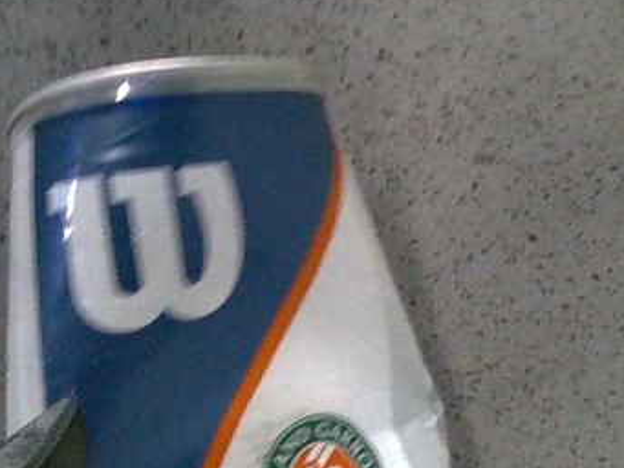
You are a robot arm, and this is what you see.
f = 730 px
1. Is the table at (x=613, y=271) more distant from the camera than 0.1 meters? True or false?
true
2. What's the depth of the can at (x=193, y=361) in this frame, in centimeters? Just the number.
13.9
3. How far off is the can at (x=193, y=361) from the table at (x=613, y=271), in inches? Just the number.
6.4
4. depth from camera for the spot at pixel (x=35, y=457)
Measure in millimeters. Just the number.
85
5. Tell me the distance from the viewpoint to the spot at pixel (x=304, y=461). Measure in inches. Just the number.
5.8
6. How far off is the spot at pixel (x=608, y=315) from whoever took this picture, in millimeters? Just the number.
238
